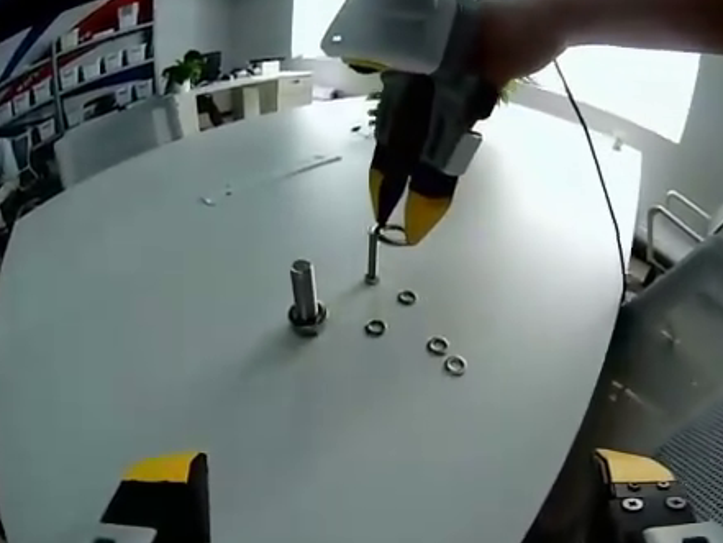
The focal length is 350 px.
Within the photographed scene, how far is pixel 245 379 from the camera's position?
263mm

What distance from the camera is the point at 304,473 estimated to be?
201mm

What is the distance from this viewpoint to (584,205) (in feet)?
1.957

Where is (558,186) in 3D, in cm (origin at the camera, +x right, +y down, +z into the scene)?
(43.2, -20.2, 67.1)

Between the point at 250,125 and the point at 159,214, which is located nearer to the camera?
the point at 159,214

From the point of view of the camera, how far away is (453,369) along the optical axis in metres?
0.274

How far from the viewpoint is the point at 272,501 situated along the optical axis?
18.3 centimetres

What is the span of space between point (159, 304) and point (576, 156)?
1.175 meters

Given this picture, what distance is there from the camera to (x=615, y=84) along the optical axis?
1717 millimetres

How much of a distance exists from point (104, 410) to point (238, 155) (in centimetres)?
64.3

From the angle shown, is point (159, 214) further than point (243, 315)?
Yes

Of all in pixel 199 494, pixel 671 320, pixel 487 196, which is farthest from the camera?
pixel 487 196

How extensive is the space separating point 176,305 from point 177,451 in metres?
0.170

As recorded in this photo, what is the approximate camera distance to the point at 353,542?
163 millimetres

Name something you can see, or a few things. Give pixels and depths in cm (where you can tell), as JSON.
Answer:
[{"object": "mesh chair", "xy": [713, 399]}, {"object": "small upright bolt", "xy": [371, 256], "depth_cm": 34.9}]

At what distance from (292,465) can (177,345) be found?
0.163m

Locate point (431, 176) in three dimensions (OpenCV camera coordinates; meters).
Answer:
(0.045, -0.063, 0.219)

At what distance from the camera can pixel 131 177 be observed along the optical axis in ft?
2.251
